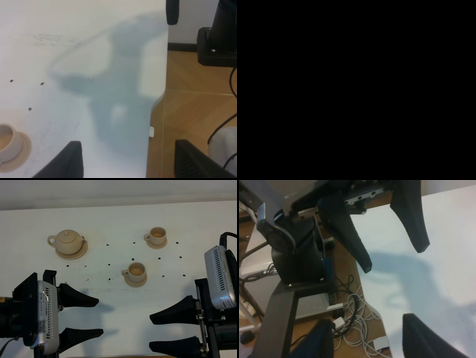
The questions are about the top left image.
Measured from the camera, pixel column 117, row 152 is 35.6 cm away.
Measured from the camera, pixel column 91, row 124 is 38.6 cm away.
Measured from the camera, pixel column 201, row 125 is 122.8 cm away.
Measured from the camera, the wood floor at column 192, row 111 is 128.3 cm away.
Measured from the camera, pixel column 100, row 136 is 37.2 cm away.
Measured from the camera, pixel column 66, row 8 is 58.4 cm away.
